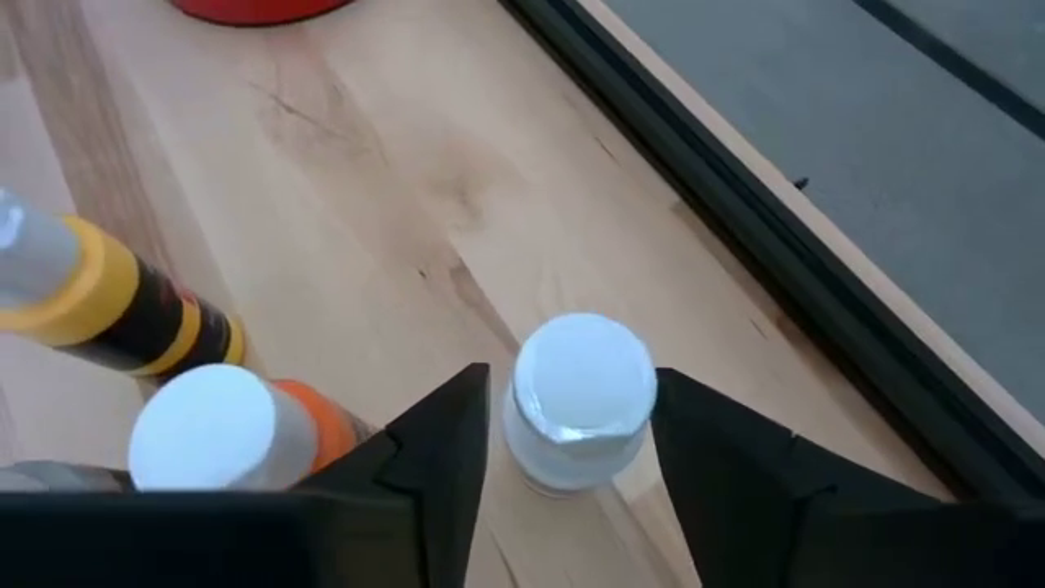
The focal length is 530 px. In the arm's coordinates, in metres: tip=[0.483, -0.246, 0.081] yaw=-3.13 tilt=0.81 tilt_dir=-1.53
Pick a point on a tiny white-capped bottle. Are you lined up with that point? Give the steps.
Tiny white-capped bottle: pixel (583, 392)
Where the gripper would land if lowered straight down: (574, 387)
Error right in the picture ≈ 0.001 m
Error up in the picture ≈ -0.004 m
Picture right, in the arm's axes = (cos(yaw), sin(yaw)) = (cos(-3.13), sin(-3.13)) = (-1.000, -0.012)
Picture up, in the arm's axes = (-sin(yaw), cos(yaw)) = (0.012, -1.000)
Move = error right × picture right + error up × picture up = 0.001 × (-1.000, -0.012) + (-0.004) × (0.012, -1.000) = (-0.001, 0.004) m
New position = tip + move = (0.483, -0.246) + (-0.001, 0.004) = (0.482, -0.242) m
Distance to move = √((-0.001)² + 0.004²) = 0.004 m
Lined up (within 0.02 m)? 0.004 < 0.02, so yes
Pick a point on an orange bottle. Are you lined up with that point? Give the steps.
Orange bottle: pixel (247, 428)
Where the gripper would land if lowered straight down: (574, 387)
Error right in the picture ≈ -0.061 m
Error up in the picture ≈ -0.010 m
Picture right, in the arm's axes = (cos(yaw), sin(yaw)) = (cos(-3.13), sin(-3.13)) = (-1.000, -0.012)
Picture up, in the arm's axes = (-sin(yaw), cos(yaw)) = (0.012, -1.000)
Move = error right × picture right + error up × picture up = -0.061 × (-1.000, -0.012) + (-0.010) × (0.012, -1.000) = (0.061, 0.011) m
New position = tip + move = (0.483, -0.246) + (0.061, 0.011) = (0.544, -0.235) m
Distance to move = √(0.061² + 0.011²) = 0.062 m
Lined up (within 0.02 m)? 0.062 ≥ 0.02, so no
